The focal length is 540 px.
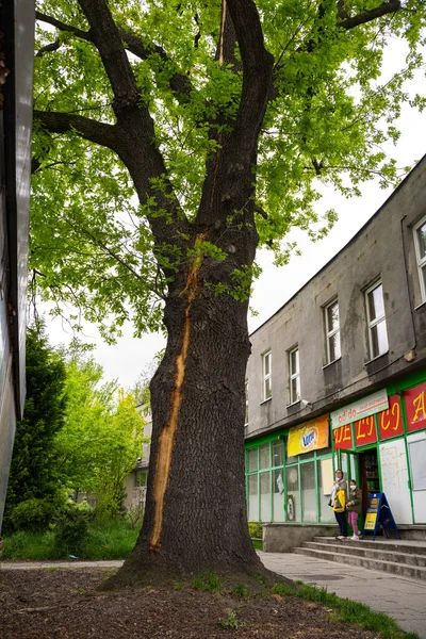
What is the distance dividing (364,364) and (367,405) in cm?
108

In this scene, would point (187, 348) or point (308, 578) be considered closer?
point (187, 348)

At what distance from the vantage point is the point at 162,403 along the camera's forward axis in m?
6.18

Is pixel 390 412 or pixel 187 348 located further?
pixel 390 412

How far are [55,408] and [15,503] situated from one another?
2.56 meters

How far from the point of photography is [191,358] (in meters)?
6.27

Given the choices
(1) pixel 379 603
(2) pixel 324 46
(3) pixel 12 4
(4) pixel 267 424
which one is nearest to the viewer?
(3) pixel 12 4

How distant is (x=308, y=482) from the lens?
56.2 ft

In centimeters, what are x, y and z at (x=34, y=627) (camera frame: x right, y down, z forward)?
(-135, 233, 411)

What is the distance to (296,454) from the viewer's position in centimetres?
1789

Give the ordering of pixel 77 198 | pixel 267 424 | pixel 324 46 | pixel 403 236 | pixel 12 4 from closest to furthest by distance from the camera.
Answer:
pixel 12 4 → pixel 324 46 → pixel 77 198 → pixel 403 236 → pixel 267 424

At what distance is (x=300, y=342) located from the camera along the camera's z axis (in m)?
17.9

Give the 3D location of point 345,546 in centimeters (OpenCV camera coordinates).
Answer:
(298, 511, 1220)

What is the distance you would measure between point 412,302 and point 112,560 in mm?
8076

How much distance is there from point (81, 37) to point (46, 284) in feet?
12.5

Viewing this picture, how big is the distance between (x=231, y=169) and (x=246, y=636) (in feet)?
17.3

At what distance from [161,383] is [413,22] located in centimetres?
801

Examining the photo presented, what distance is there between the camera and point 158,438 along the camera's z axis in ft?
20.0

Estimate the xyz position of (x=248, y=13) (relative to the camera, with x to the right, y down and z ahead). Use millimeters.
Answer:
(414, -3556, 6309)

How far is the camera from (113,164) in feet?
35.2

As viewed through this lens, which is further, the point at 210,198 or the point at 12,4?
the point at 210,198

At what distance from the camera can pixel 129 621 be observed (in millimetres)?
4191

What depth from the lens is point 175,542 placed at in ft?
18.0
